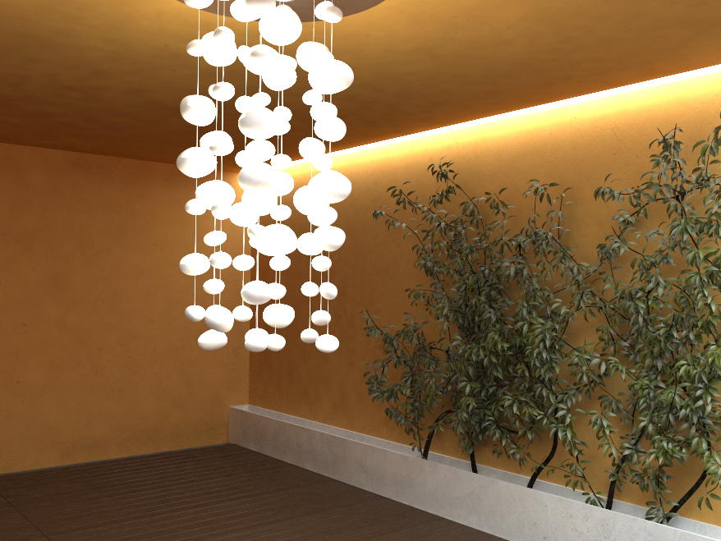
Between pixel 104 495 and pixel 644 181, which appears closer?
pixel 644 181

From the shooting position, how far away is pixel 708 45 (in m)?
3.80

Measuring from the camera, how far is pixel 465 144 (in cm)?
573

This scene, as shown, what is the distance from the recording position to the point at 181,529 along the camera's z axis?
506 cm

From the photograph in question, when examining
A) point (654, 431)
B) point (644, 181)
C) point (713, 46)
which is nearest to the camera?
point (713, 46)

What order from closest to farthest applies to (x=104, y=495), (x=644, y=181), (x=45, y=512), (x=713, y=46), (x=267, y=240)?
(x=267, y=240) < (x=713, y=46) < (x=644, y=181) < (x=45, y=512) < (x=104, y=495)

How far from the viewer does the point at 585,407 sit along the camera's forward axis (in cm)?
484

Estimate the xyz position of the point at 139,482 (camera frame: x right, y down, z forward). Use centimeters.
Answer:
(-193, 184, 628)

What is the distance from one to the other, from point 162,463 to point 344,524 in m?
2.47

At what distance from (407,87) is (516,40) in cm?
101

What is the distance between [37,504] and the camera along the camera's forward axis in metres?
5.59

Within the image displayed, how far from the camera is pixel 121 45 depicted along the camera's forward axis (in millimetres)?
3868

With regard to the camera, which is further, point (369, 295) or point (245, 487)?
point (369, 295)

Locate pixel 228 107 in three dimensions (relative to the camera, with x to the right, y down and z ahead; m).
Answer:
(-0.94, -1.16, 5.17)

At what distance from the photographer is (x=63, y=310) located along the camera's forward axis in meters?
6.88

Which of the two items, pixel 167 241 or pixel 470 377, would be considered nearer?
pixel 470 377

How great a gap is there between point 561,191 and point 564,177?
10 cm

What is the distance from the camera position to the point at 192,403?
772 cm

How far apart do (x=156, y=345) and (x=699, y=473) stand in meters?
5.22

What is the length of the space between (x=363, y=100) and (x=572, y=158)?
1.47 meters

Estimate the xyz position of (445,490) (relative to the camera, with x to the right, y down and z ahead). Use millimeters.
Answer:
(638, 1653, 5453)

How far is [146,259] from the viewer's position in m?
7.42

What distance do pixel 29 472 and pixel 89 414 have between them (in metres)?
0.75
